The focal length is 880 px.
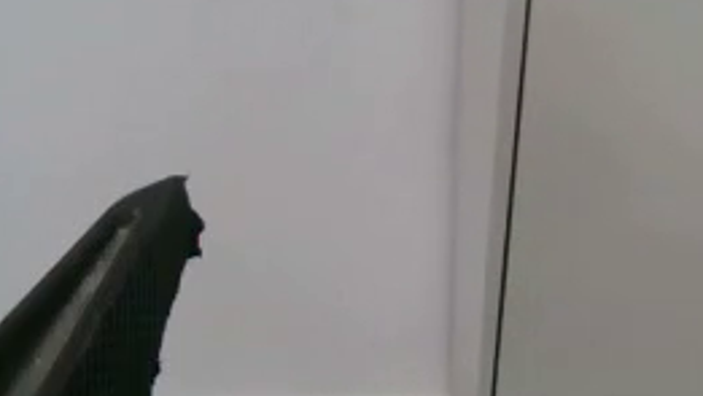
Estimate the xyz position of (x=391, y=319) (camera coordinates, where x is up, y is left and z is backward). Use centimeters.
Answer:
(-9.6, -3.2, -69.8)

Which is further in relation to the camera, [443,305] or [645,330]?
[443,305]

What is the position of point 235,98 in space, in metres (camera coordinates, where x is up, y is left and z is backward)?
(0.064, 0.073, -0.579)

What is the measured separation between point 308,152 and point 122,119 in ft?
0.395

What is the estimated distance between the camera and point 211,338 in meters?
0.716

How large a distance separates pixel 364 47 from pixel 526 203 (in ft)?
0.774

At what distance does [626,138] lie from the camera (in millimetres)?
326

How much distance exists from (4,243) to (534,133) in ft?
1.523

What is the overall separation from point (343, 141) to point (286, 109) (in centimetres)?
4.3

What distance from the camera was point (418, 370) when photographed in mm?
738

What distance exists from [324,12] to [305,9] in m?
0.011

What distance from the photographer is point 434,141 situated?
0.590m

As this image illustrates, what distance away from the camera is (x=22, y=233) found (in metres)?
0.655

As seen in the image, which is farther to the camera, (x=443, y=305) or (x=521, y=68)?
(x=443, y=305)

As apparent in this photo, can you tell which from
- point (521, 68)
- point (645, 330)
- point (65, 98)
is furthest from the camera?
point (65, 98)

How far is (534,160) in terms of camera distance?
33.3 centimetres

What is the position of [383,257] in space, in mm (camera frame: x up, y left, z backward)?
(-44, -24, -656)

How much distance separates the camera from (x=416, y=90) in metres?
0.569

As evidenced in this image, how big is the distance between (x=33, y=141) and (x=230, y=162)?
0.126 m

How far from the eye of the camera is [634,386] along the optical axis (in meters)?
0.424

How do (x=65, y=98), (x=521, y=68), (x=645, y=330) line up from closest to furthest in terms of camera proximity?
(x=521, y=68) → (x=645, y=330) → (x=65, y=98)

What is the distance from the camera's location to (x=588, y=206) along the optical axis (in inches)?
13.69

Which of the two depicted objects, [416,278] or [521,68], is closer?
[521,68]
